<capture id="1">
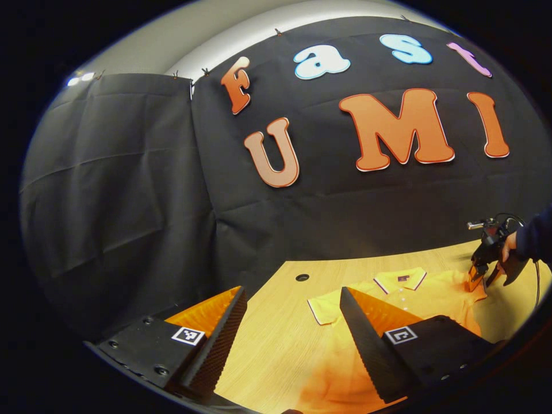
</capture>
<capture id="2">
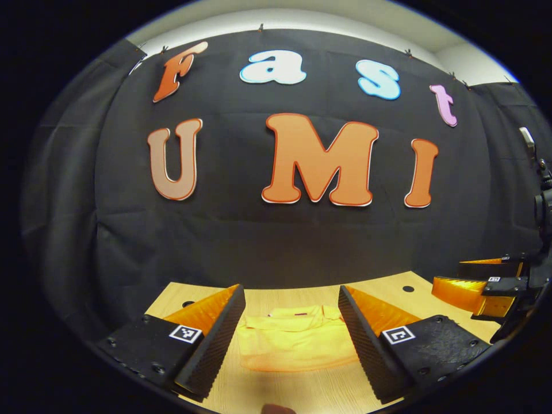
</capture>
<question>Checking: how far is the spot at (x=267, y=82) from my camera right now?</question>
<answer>19.5 inches.</answer>
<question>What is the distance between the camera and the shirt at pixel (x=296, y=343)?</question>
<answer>13.0 inches.</answer>
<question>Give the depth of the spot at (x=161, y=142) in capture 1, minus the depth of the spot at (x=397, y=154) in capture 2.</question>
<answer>11.5 inches.</answer>
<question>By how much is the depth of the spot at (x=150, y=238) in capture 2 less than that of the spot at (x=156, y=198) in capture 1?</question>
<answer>8.3 inches.</answer>
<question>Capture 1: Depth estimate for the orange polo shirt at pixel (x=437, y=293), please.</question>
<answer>12.0 inches.</answer>
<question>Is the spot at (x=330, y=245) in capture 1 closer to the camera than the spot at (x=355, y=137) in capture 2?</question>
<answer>Nope.</answer>
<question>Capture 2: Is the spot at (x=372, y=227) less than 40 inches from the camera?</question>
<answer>Yep.</answer>
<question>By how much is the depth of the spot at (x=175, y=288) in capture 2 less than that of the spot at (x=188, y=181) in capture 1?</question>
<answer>15.1 inches.</answer>
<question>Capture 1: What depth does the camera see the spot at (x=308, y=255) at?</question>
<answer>33.1 inches.</answer>
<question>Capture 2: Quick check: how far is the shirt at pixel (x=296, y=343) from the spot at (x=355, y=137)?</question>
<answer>27.7 inches.</answer>
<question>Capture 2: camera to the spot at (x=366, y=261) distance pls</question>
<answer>24.5 inches.</answer>
